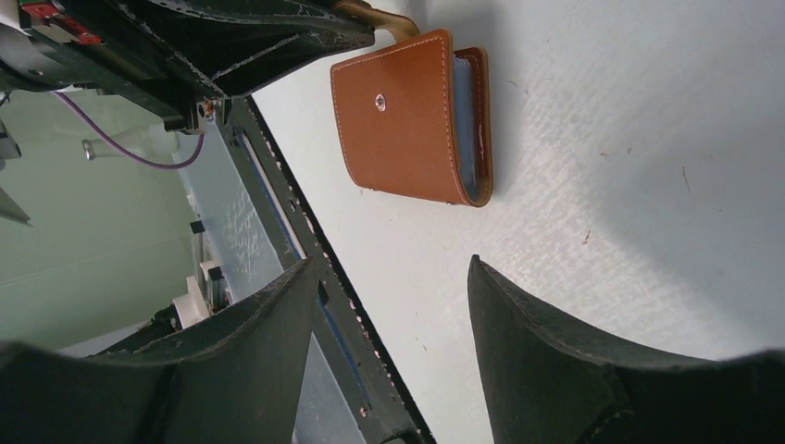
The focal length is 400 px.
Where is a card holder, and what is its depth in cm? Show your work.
Pixel: (413, 125)
Edge pixels: (407, 39), (415, 197)
Apparent size = √((415 − 407)² + (197 − 39)²) = 158 px
Physical size ≈ 7.7 cm
Depth = focal length × physical size ÷ apparent size = 400 × 7.7 ÷ 158 = 19.5 cm
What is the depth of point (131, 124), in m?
0.855
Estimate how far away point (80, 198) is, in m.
1.349
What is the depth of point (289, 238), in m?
0.434
